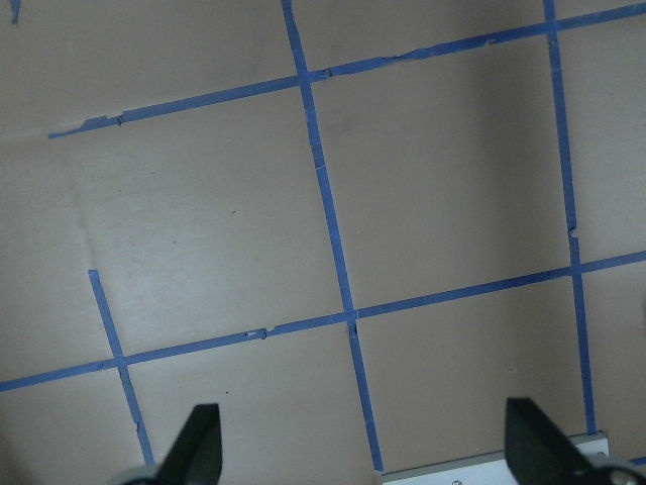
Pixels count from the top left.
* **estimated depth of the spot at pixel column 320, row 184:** 0.463 m
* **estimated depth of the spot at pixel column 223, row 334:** 0.492 m
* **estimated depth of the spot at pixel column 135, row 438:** 0.513 m
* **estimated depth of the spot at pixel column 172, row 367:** 0.497 m
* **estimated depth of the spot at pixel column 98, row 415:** 0.507 m
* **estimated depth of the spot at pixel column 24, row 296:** 0.480 m
